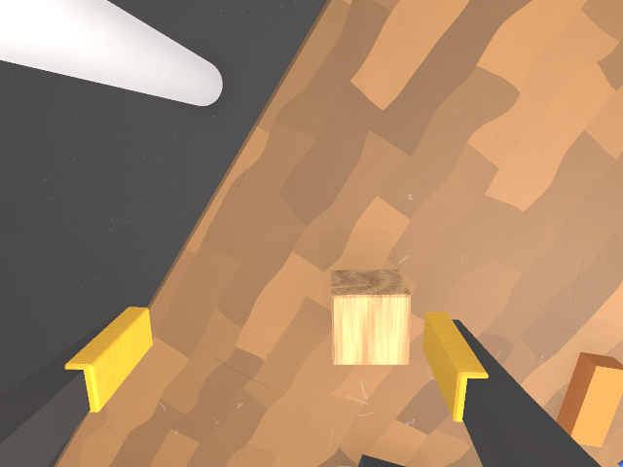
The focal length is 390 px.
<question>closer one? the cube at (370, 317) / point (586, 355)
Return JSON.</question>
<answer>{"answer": "cube at (370, 317)"}</answer>
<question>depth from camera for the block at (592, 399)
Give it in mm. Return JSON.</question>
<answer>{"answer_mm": 201}</answer>
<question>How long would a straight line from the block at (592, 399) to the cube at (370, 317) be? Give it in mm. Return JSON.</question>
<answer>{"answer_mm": 132}</answer>
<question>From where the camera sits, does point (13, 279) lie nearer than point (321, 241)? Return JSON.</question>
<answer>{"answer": false}</answer>
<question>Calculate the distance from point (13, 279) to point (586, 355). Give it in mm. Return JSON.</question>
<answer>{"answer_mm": 1131}</answer>
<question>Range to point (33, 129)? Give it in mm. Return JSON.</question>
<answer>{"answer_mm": 843}</answer>
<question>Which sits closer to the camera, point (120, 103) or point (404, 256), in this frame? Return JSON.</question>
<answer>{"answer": "point (404, 256)"}</answer>
